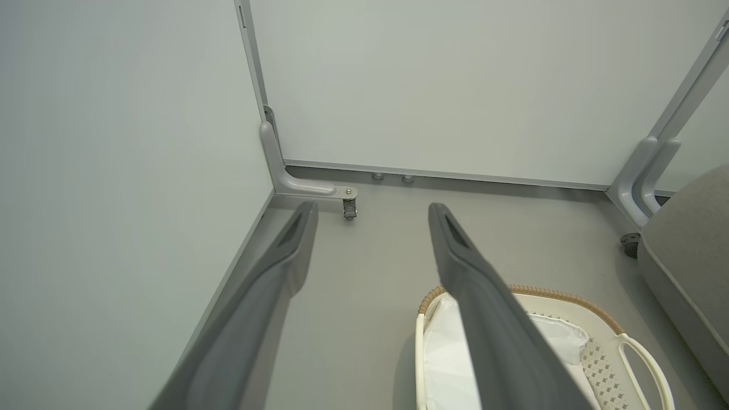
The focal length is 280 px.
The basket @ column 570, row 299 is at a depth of 42 cm.
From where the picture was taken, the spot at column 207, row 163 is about 42 cm away.
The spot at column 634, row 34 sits 53 cm from the camera.
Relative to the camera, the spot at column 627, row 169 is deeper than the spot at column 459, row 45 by 13 cm.
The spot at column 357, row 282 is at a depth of 60 cm.
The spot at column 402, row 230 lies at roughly 71 cm from the camera.
